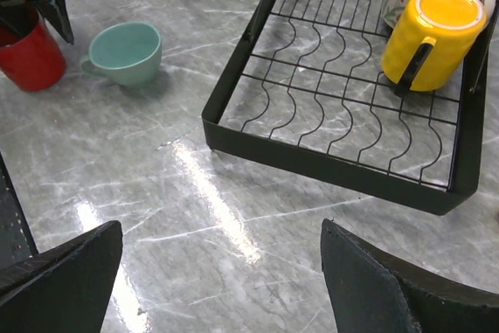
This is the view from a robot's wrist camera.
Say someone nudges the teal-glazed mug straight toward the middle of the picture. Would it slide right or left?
right
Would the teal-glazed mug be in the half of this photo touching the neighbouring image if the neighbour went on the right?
no
